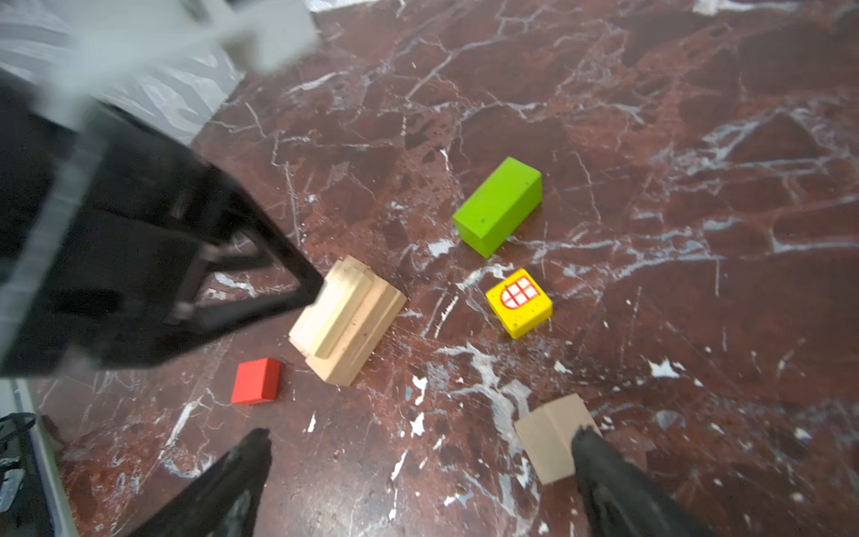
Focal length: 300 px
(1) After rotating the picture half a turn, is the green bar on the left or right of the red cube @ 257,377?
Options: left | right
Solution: left
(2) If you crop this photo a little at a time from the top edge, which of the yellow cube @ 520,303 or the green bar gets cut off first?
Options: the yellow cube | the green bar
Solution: the green bar
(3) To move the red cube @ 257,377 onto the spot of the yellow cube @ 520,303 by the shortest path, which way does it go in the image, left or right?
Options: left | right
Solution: right
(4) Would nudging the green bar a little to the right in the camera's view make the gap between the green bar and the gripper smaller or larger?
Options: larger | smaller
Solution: larger
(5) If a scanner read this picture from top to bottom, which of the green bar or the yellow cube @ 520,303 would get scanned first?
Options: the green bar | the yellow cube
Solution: the green bar
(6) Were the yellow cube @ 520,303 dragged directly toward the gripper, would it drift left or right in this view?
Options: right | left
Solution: left
